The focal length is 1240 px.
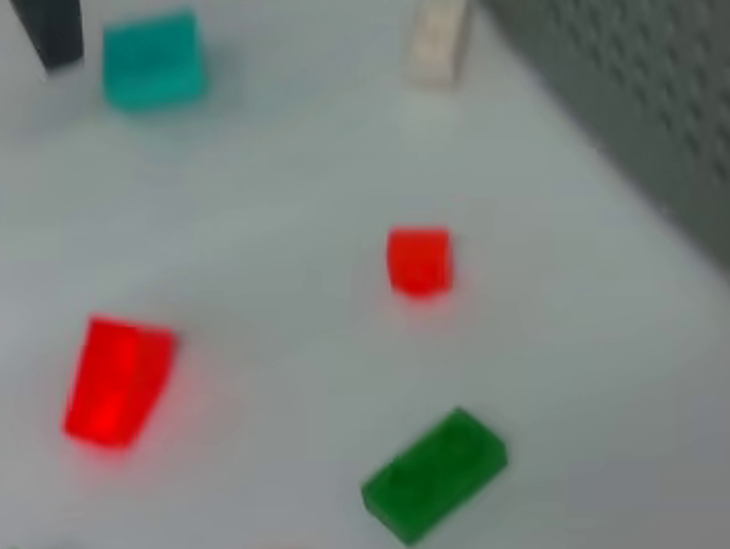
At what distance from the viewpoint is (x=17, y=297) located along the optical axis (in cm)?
35.0

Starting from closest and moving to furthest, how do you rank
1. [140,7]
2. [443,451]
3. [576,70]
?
1. [443,451]
2. [576,70]
3. [140,7]

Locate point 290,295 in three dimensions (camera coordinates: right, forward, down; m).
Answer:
(-0.020, 0.337, 0.006)

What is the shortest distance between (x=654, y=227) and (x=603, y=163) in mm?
27

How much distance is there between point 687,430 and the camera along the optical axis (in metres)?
0.294

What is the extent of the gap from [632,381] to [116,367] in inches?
4.97

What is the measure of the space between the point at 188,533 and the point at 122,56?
16.8cm

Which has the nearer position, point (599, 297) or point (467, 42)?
point (599, 297)

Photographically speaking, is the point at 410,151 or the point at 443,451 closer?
the point at 443,451

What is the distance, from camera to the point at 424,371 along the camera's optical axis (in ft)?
1.032

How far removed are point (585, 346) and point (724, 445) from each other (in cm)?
4.1

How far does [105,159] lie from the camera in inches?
15.08

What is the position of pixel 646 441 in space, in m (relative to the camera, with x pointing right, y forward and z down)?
(0.065, 0.294, 0.039)

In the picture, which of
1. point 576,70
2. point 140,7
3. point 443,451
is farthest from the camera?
point 140,7

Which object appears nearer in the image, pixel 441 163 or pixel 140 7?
pixel 441 163

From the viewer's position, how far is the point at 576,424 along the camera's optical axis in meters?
0.299

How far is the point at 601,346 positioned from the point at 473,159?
2.94 inches

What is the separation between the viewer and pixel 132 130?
39.1 centimetres

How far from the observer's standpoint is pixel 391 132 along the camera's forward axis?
0.373 meters

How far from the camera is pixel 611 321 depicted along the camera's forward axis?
1.040 feet

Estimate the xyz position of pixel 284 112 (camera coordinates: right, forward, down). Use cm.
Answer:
(-2.5, 38.5, -5.0)

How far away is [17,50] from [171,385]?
16.4cm

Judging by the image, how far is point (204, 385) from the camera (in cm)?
32.1
